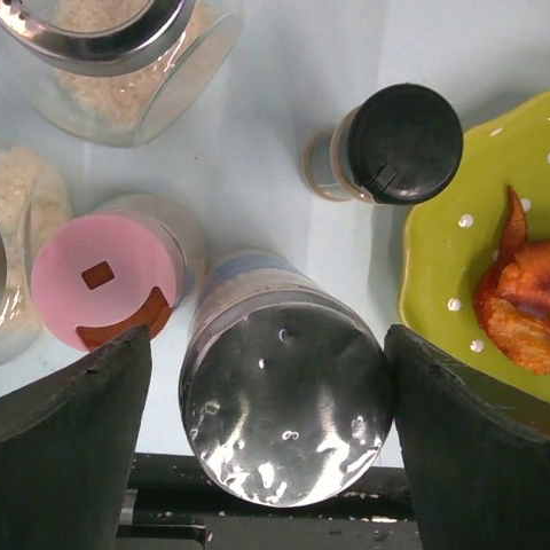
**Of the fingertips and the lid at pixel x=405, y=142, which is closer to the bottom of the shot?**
the fingertips

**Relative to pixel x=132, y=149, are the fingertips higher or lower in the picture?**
lower

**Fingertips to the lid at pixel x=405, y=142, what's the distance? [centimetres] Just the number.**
8.1

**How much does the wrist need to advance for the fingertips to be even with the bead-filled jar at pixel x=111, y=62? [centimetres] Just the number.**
7.1

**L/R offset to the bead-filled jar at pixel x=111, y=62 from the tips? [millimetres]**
left: 49

